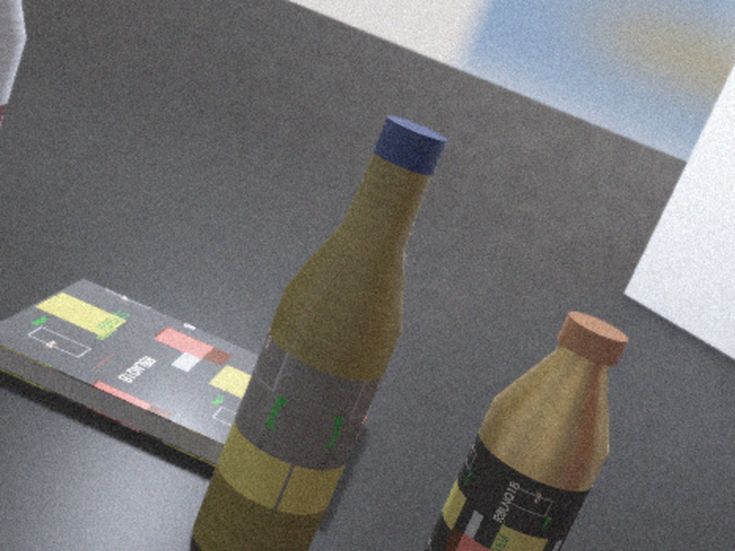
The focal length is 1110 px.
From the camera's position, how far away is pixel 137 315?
2.503 ft

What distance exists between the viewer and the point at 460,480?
0.541 metres

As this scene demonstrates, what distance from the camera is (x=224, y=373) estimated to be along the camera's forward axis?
726 millimetres

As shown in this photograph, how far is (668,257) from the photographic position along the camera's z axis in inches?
60.15

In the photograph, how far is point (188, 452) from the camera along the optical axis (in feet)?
2.087

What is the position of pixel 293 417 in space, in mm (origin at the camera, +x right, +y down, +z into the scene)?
(-35, 67, 518)

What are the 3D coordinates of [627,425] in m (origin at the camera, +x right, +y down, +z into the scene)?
(0.236, 0.136, 1.009)

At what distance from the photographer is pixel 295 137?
174.9 centimetres

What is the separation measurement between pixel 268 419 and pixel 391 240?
4.05 inches

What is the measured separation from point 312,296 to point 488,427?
106 mm

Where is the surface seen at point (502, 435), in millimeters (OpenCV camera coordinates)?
(63, 75, 519)

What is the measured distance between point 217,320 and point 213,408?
0.196 meters

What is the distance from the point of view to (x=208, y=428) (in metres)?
0.642

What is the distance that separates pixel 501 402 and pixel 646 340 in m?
0.875

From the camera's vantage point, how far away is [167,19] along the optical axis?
2.562 metres

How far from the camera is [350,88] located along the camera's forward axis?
2.658 metres
